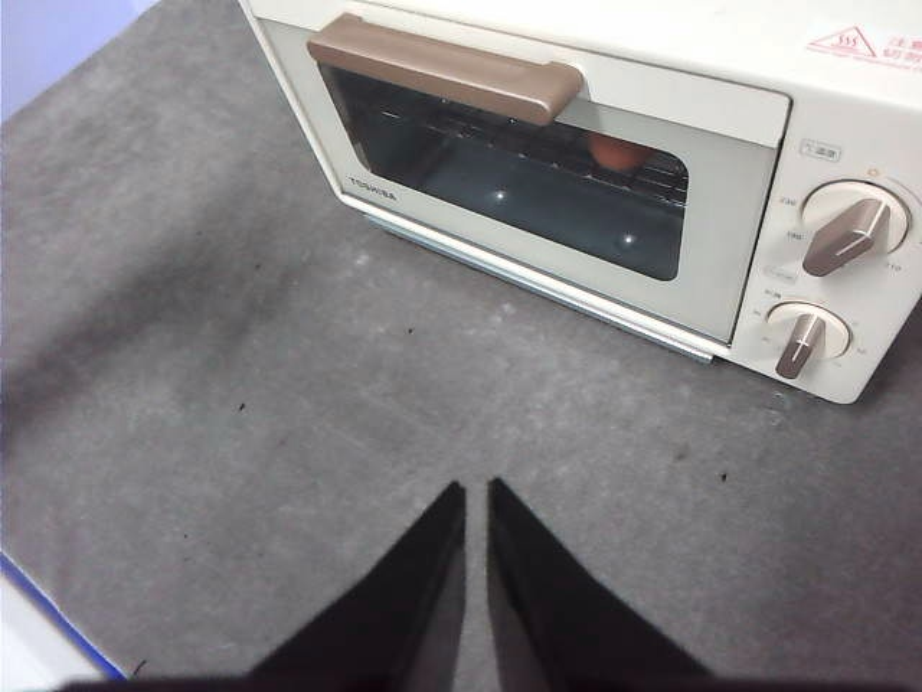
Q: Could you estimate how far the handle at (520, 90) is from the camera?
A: Depth: 26.4 cm.
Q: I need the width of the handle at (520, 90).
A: It's about 2.4 cm across.
